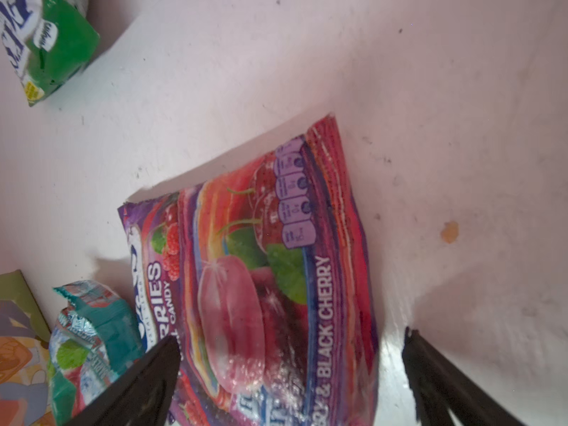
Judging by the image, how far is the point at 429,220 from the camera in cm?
9.3

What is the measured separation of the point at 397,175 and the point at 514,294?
0.06m

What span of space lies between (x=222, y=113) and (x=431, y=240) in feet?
0.38

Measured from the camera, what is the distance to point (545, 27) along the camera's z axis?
0.239ft

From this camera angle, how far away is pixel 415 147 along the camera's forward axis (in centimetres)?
9.2

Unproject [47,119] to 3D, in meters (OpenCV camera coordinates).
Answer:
(-0.204, -0.075, 0.208)

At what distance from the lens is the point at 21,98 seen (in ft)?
0.74

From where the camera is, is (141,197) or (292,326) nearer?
(292,326)

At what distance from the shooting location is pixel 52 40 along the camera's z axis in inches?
5.43

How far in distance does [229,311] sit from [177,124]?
106 mm

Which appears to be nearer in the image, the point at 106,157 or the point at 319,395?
the point at 319,395

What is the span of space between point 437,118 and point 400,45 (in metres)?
0.03

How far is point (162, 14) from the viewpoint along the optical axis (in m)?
0.14

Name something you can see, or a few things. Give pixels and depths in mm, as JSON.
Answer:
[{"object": "purple snack", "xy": [266, 276], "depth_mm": 87}]

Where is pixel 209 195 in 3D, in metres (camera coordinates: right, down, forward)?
(-0.033, -0.007, 0.107)

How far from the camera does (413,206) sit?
0.310 ft

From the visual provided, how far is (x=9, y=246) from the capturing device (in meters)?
0.28
